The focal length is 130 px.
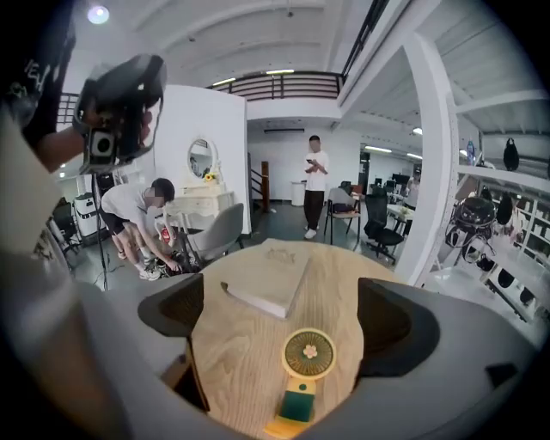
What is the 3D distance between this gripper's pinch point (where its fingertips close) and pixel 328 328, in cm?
20.9

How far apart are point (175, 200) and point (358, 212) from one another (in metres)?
2.640

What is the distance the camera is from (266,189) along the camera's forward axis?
3310 millimetres

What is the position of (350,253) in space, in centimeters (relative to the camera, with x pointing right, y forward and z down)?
(26.7, 41.7, 12.8)

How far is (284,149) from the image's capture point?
12.959 feet

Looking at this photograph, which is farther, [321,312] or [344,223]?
[344,223]

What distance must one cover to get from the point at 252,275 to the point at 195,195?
1665 mm

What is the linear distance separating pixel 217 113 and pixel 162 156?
1.350 meters

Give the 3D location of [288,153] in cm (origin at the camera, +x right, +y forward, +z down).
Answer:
(44.8, 398.0, -208.3)

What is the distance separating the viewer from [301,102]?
246.1 cm

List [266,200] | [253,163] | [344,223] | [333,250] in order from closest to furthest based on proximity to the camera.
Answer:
[333,250] → [344,223] → [266,200] → [253,163]

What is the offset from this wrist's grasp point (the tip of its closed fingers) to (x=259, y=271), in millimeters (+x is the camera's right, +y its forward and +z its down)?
(-27, 191, 74)

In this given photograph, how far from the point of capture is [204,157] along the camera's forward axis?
5.678 feet

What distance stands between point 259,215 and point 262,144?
8.221 ft

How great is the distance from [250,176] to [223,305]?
1.985 meters

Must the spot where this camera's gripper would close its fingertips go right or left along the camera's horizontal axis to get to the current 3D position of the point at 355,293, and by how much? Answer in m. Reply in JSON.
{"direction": "right", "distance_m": 0.203}

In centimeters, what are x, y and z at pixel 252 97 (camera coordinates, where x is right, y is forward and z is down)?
(-57.5, 266.2, -311.0)

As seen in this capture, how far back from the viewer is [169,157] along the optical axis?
182.4 cm

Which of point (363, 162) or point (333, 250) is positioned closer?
point (333, 250)

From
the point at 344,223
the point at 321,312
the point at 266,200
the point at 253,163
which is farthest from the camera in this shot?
the point at 253,163

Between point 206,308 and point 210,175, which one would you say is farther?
point 210,175

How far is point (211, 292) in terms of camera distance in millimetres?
276

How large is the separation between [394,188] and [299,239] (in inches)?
183.10

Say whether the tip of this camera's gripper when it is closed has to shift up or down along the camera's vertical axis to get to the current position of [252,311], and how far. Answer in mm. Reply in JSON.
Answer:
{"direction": "down", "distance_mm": 143}

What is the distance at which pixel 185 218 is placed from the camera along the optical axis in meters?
1.941

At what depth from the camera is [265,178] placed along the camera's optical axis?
321.2cm

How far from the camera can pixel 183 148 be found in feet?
5.656
